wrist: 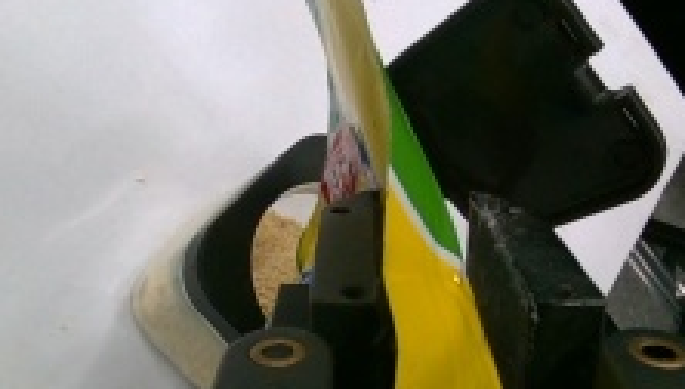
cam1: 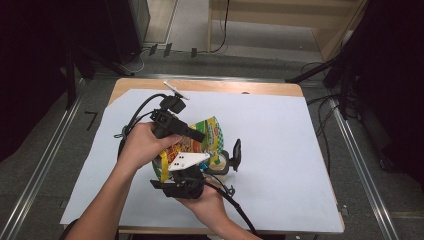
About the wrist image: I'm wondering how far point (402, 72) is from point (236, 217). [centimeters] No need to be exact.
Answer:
7 centimeters
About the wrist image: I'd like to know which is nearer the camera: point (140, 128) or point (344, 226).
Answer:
point (344, 226)
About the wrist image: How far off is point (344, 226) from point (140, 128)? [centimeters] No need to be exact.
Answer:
20 centimeters
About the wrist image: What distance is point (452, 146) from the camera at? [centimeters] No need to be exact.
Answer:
22 centimeters
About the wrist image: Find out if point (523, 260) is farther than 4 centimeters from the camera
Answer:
yes
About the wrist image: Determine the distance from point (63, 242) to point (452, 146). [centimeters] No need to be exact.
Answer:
15 centimeters
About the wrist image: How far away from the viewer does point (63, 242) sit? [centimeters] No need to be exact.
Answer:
25 centimeters
